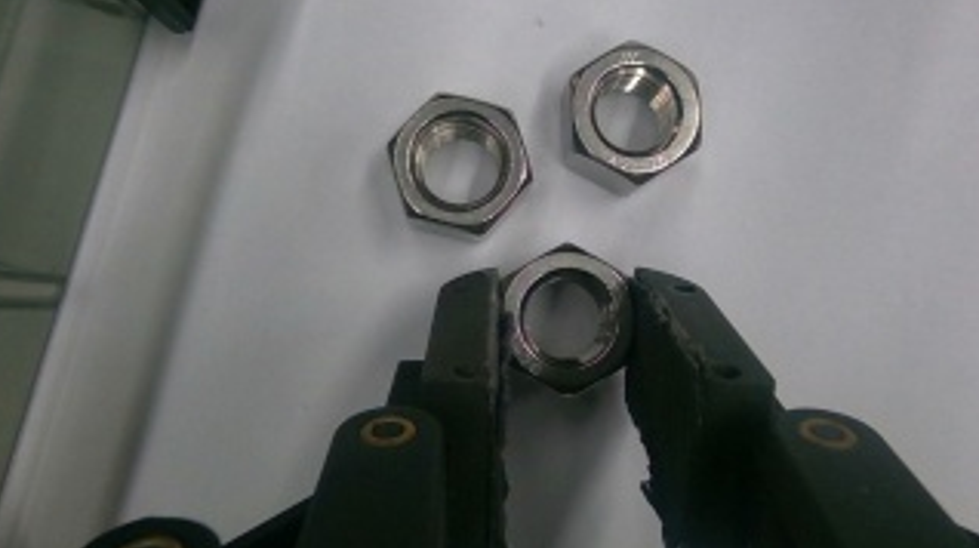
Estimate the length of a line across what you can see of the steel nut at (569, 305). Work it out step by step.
True size ~ 1.9 cm
Opposite edges: (569, 247), (569, 392)
Size in pixels = 392 - 247 = 145 px
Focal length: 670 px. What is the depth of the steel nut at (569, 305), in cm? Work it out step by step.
Distance from the camera = focal length * true size / size in pixels = 670 * 1.9 / 145 = 8.8 cm
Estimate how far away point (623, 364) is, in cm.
9.5
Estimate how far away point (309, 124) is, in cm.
11.4
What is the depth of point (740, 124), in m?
0.12
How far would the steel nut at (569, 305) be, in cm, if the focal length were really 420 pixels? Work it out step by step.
Distance from the camera = focal length * true size / size in pixels = 420 * 1.9 / 145 = 5.5 cm
